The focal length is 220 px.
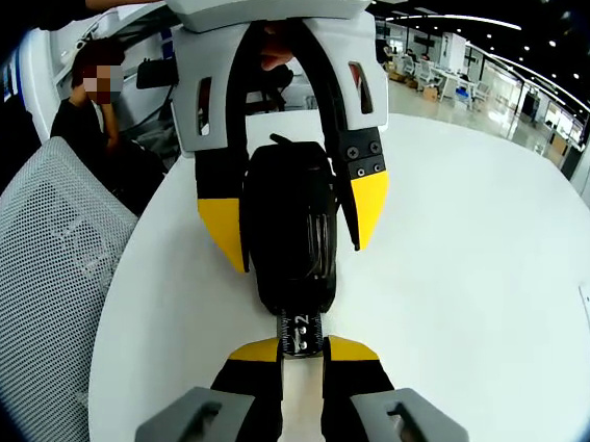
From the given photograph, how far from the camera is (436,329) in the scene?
0.114 meters

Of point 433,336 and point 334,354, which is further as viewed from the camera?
point 433,336

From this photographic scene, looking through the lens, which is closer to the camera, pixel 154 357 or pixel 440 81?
pixel 154 357

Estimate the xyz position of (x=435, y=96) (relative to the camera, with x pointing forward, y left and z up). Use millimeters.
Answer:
(2845, -2441, 2253)

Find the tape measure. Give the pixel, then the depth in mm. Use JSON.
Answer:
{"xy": [289, 226], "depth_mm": 113}

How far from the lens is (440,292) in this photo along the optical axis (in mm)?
132

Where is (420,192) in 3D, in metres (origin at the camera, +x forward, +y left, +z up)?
(0.204, -0.133, 0.031)

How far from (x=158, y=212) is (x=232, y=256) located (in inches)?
6.09

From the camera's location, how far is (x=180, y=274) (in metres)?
0.161

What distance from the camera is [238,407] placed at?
45 mm

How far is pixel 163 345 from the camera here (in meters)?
0.120

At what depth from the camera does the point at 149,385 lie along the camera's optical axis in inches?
3.83

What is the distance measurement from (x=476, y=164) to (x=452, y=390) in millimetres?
313

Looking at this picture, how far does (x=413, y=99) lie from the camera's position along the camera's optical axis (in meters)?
2.813

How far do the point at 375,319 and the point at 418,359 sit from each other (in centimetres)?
4.2

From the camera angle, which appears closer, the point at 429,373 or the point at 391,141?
the point at 429,373

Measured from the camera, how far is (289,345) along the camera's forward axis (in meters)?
0.108

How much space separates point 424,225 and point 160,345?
239 millimetres
